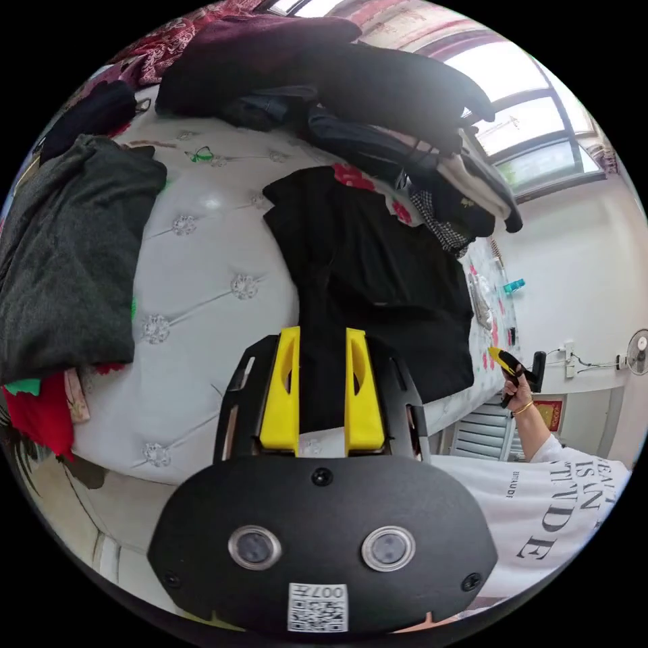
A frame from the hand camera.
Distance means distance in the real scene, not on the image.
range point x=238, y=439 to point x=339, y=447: 8.5 inches.
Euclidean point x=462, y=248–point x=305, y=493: 27.6 inches.
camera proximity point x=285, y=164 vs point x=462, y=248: Point x=285, y=164.
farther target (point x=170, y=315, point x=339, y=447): Point x=339, y=447.
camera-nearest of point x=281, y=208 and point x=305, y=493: Point x=305, y=493.
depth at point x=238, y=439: 2.3 inches.
